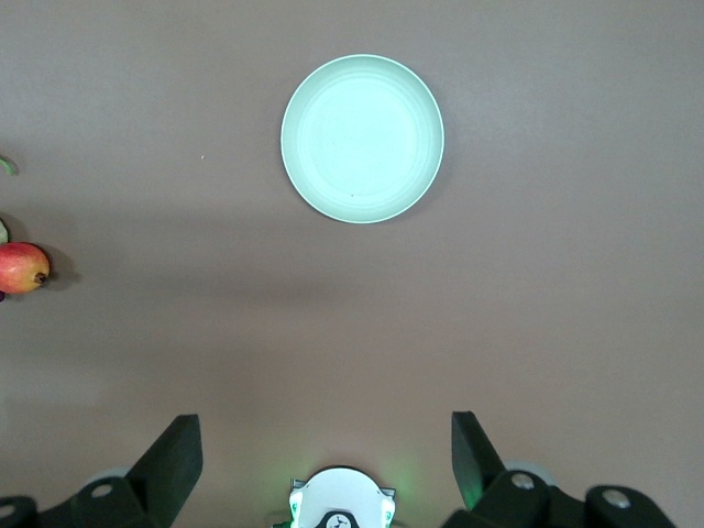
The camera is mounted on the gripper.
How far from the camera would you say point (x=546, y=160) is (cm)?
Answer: 60.1 cm
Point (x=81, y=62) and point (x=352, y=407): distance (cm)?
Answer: 66.5 cm
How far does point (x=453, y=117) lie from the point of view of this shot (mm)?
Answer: 594 mm
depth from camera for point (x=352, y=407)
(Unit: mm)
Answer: 720 mm
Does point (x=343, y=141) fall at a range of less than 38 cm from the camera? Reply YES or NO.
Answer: NO
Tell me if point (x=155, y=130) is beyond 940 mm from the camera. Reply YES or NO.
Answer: NO
